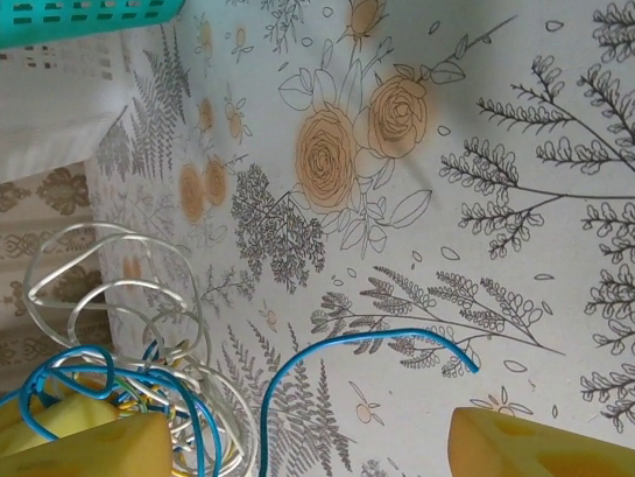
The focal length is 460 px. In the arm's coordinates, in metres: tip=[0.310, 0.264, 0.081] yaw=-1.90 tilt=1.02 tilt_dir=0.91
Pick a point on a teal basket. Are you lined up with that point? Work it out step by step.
Teal basket: at (15, 12)
Going straight down, the gripper lands at: (502, 361)
Error right in the picture ≈ -0.190 m
Error up in the picture ≈ 0.133 m
Picture right, in the arm's axes = (cos(yaw), sin(yaw)) = (cos(-1.90), sin(-1.90)) = (-0.323, -0.946)
Picture up, in the arm's axes = (-sin(yaw), cos(yaw)) = (0.946, -0.323)
Move = error right × picture right + error up × picture up = -0.190 × (-0.323, -0.946) + 0.133 × (0.946, -0.323) = (0.187, 0.137) m
Goal = tip + move = (0.310, 0.264) + (0.187, 0.137) = (0.497, 0.401) m
Distance to move = √(0.187² + 0.137²) = 0.232 m
Lined up (within 0.02 m)? 0.232 ≥ 0.02, so no
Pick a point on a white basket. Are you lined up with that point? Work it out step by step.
White basket: at (54, 99)
Going straight down, the gripper lands at: (502, 361)
Error right in the picture ≈ -0.312 m
Error up in the picture ≈ 0.115 m
Picture right, in the arm's axes = (cos(yaw), sin(yaw)) = (cos(-1.90), sin(-1.90)) = (-0.323, -0.946)
Picture up, in the arm's axes = (-sin(yaw), cos(yaw)) = (0.946, -0.323)
Move = error right × picture right + error up × picture up = -0.312 × (-0.323, -0.946) + 0.115 × (0.946, -0.323) = (0.210, 0.258) m
Goal = tip + move = (0.310, 0.264) + (0.210, 0.258) = (0.520, 0.522) m
Distance to move = √(0.210² + 0.258²) = 0.333 m
Lined up (within 0.02 m)? 0.333 ≥ 0.02, so no
